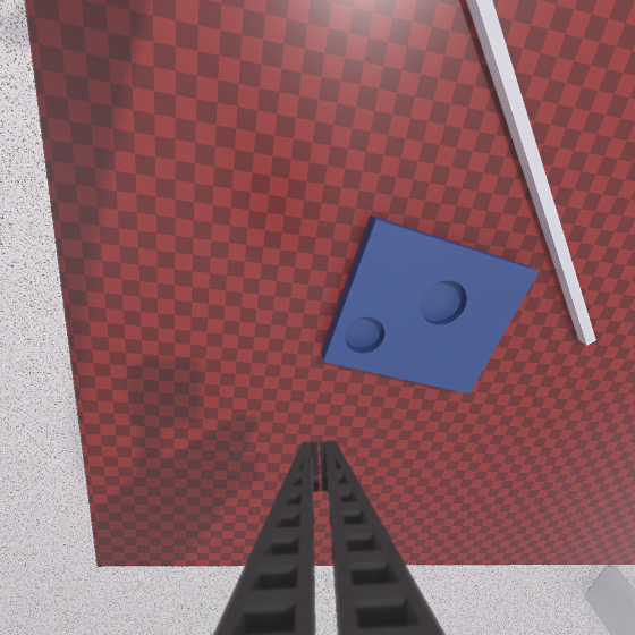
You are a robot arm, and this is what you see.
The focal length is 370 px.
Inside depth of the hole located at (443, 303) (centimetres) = 0.8cm
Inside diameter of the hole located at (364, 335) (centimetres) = 3.1cm
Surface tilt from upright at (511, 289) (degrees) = 90 degrees
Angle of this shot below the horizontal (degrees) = 64 degrees
